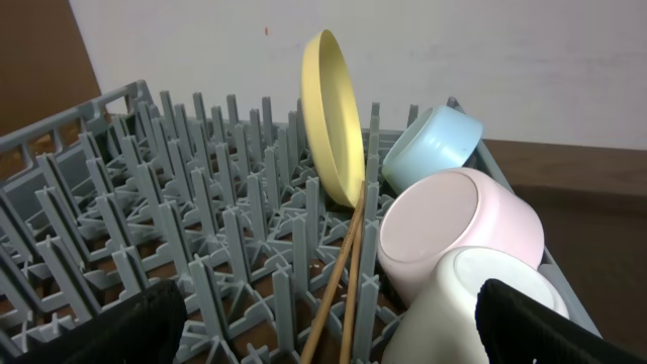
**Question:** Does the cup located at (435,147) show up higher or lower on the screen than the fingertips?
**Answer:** Higher.

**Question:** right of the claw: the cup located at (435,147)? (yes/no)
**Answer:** Yes.

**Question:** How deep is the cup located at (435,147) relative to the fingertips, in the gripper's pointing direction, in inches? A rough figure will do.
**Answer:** Approx. 9 in.

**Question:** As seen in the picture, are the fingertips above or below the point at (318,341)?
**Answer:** Above.

